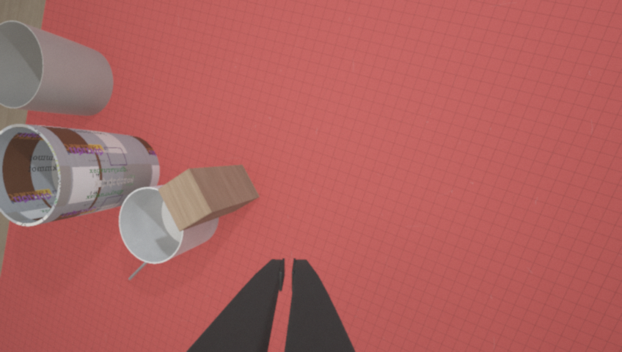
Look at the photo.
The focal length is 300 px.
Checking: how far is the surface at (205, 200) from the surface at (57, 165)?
approximately 6.2 inches
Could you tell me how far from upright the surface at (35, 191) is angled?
approximately 1 deg
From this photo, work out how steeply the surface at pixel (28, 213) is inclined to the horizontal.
approximately 89 deg
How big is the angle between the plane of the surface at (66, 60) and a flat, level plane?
approximately 89 deg
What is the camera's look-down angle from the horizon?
approximately 74 deg
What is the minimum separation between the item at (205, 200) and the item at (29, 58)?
approximately 8.4 inches
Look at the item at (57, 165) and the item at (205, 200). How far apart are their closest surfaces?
approximately 3.6 inches
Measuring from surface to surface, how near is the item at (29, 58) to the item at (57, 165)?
approximately 1.9 inches
